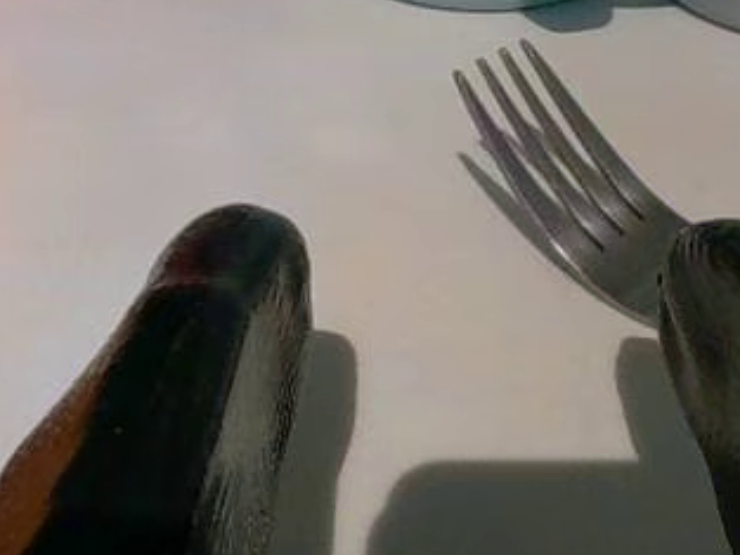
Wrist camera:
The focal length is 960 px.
* **depth order pixel <341, 251> vs pixel <34, 461> - farther:** Pixel <341, 251>.
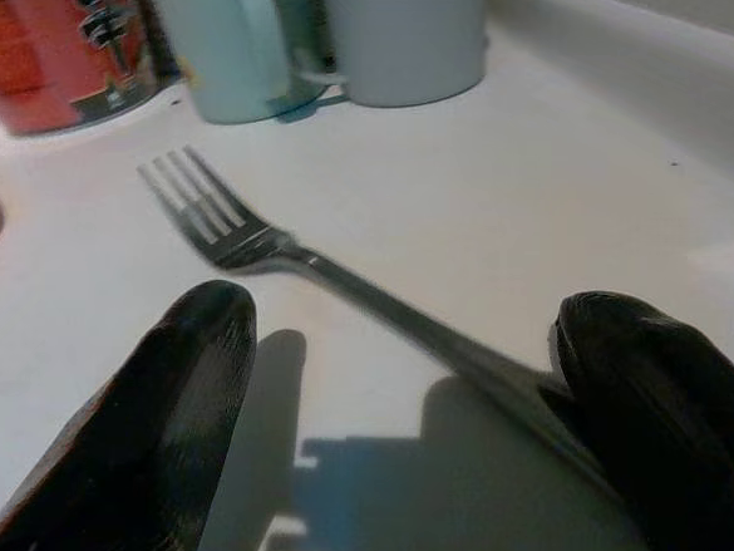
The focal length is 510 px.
* **depth order pixel <26, 399> vs pixel <373, 153> - farther:** Pixel <373, 153>.
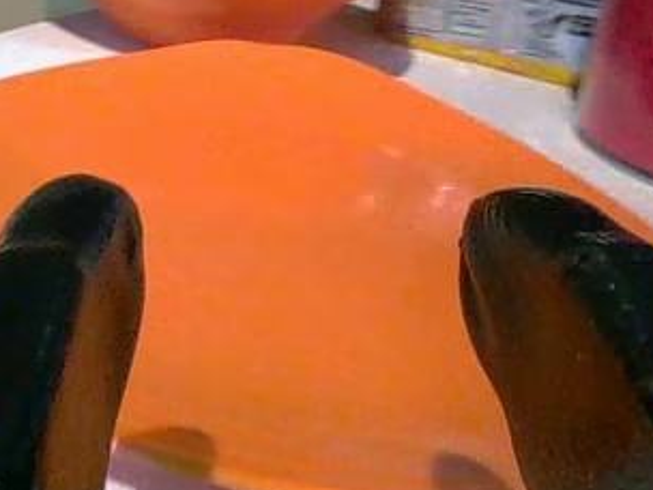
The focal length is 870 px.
* **depth order pixel <91, 299> vs pixel <9, 54> - farther:** Pixel <9, 54>.
